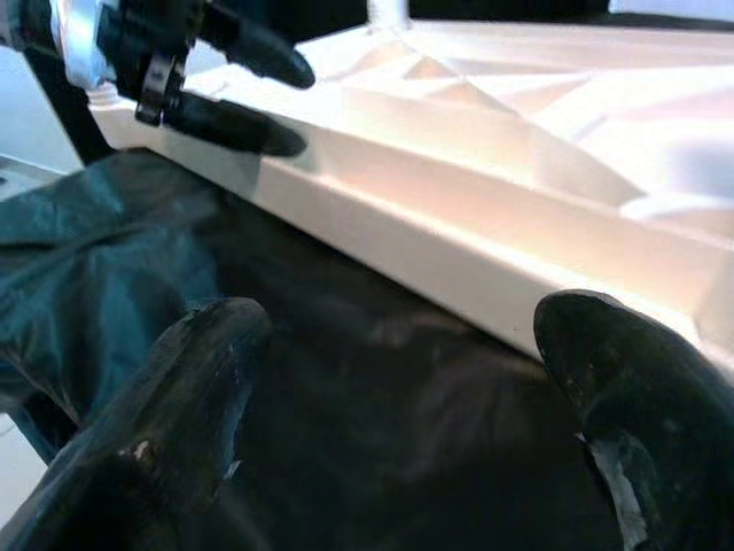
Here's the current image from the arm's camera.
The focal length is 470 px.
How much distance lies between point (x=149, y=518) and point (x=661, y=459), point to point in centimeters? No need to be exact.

Going straight from point (x=149, y=518) to point (x=661, y=459) covers 7 cm.

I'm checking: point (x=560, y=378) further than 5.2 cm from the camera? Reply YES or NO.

YES.

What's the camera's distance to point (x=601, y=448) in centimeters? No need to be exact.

The photo places point (x=601, y=448) at a depth of 8 cm.

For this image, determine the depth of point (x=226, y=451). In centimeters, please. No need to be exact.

The distance from the camera to point (x=226, y=451) is 8 cm.

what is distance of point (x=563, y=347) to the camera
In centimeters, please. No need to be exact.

Along the camera's viewing axis, point (x=563, y=347) is 9 cm out.

